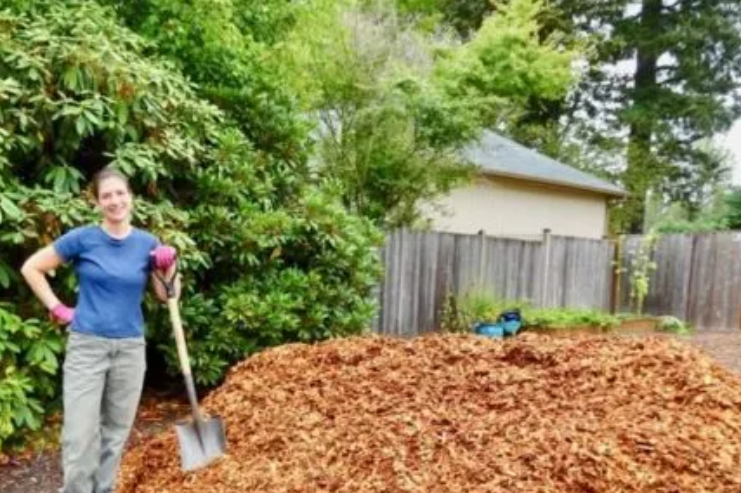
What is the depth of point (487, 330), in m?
8.45
